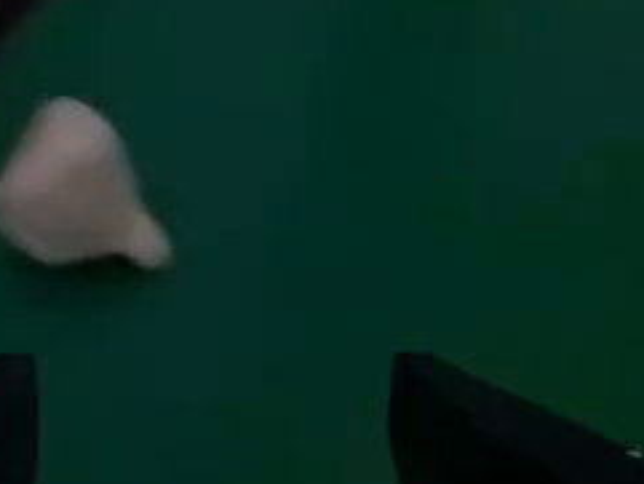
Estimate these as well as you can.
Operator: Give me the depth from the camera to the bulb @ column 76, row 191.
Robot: around 17.4 cm
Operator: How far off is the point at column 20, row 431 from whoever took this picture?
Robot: around 8.7 cm
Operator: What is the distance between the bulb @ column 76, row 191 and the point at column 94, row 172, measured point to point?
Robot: around 0.5 cm
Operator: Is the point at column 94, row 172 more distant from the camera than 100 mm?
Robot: yes
